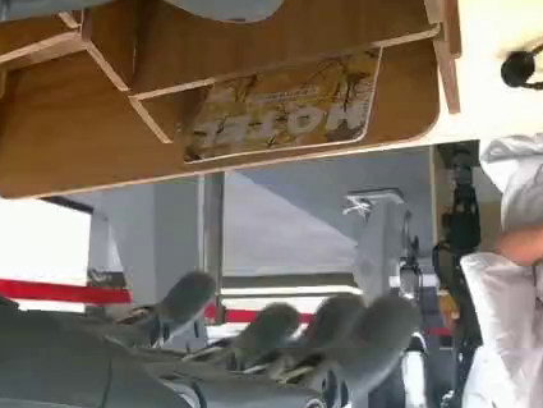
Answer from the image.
Please tell me whether the box at [65, 128] or the printed card at [288, 106] is farther from the camera.
box
Next: the spot at [253, 82] or the spot at [73, 101], which is closer to the camera?
spot at [253, 82]
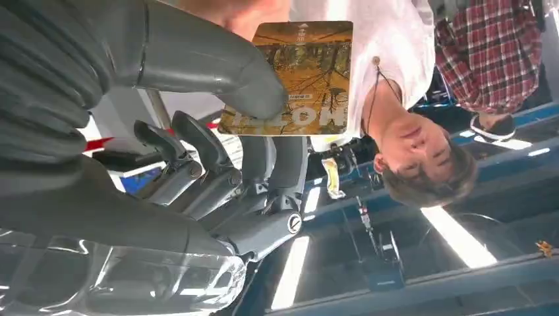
Please tell me whether the spot at [121, 158] or the spot at [510, 271] is farther from the camera.
spot at [510, 271]
Next: the spot at [341, 145] or the spot at [123, 112], which is closer to the camera?
spot at [123, 112]
